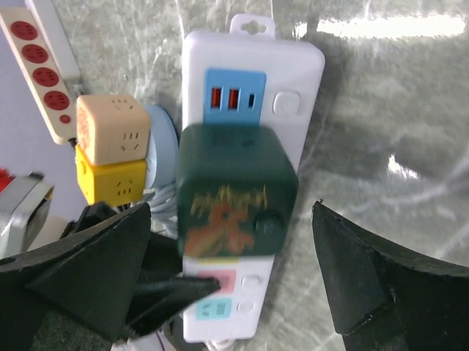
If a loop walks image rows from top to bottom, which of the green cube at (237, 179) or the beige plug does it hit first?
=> the beige plug
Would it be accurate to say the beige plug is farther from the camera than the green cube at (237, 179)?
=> yes
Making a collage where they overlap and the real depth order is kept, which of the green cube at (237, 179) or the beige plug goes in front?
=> the green cube
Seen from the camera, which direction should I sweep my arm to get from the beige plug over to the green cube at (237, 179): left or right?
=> right
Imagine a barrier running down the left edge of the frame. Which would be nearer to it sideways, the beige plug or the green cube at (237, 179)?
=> the beige plug
